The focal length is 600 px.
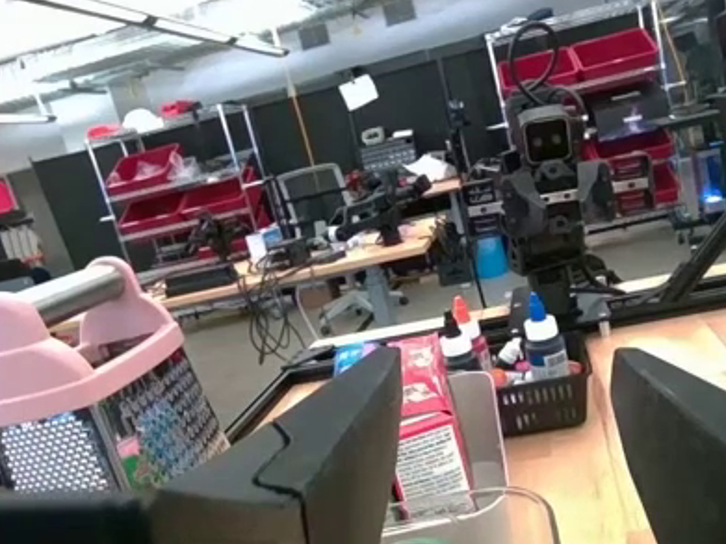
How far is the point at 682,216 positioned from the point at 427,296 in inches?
72.58

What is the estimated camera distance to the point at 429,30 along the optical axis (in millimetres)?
4501

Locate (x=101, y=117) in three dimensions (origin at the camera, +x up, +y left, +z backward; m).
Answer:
(1.266, 2.110, -5.303)

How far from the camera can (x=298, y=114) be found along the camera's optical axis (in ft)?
15.679

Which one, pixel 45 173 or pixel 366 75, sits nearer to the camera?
pixel 366 75

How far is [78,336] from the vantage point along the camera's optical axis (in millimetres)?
453

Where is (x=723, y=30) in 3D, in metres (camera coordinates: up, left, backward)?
(1.535, -2.272, -3.489)

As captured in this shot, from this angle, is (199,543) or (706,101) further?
(706,101)

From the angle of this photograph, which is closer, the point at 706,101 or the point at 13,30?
the point at 706,101

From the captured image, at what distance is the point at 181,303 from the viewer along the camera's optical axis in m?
2.297

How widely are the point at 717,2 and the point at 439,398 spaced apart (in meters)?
4.719

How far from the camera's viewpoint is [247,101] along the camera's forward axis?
4.887 meters

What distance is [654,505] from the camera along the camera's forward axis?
8.3 cm

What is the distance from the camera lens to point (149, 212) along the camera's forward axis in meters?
5.224

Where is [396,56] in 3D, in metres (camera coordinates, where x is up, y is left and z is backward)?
(1.639, -0.269, -4.590)

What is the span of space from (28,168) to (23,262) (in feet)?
10.676

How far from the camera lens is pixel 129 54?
4.987m

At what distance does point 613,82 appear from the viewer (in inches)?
157.60

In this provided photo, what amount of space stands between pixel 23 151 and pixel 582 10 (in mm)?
4627

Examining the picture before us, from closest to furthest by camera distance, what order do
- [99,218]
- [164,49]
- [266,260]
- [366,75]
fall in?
[266,260] → [366,75] → [164,49] → [99,218]

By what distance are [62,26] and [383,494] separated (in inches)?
211.82

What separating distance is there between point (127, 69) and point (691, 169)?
14.473 feet

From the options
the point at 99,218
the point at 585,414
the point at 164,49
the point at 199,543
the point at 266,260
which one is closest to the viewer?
the point at 199,543
